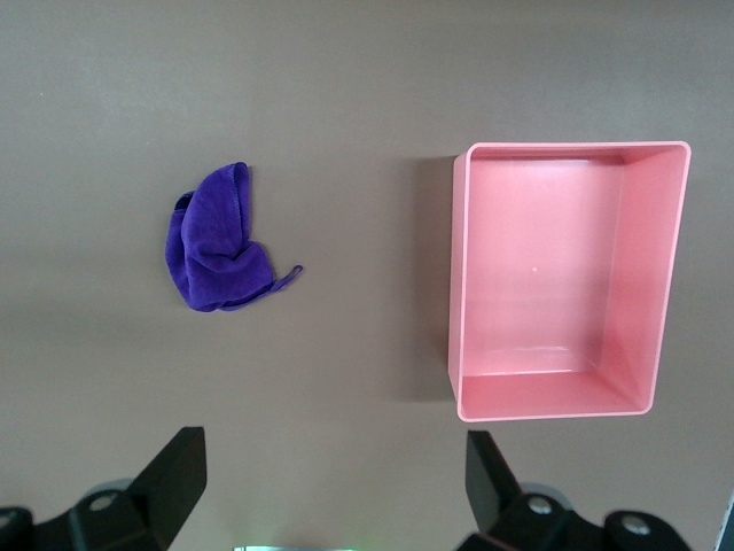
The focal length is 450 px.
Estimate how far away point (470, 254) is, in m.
0.577
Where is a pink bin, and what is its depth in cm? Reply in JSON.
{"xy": [458, 276], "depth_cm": 51.9}
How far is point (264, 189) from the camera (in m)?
0.551
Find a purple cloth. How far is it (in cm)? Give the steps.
Position in the image: (219, 251)
Endpoints: (192, 191), (252, 301)
Apparent size = √((252 − 192)² + (301 − 191)²) = 125 px
Physical size ≈ 15.3 cm
Depth = focal length × physical size ÷ apparent size = 450 × 15.3 ÷ 125 = 55.1 cm
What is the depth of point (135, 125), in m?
0.527
